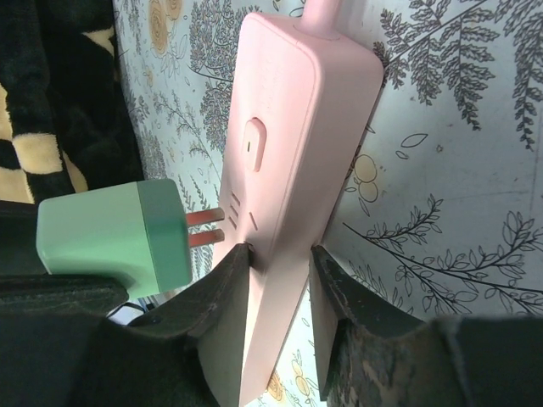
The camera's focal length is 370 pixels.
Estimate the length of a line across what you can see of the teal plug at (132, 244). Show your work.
Physical size ~ 4.1 cm
Opposite edges: (121, 184), (142, 296)
Apparent size = sqrt((142 - 121)**2 + (296 - 184)**2) = 114 px
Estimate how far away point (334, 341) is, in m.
0.075
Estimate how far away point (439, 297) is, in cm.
11.0
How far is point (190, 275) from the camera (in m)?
0.139
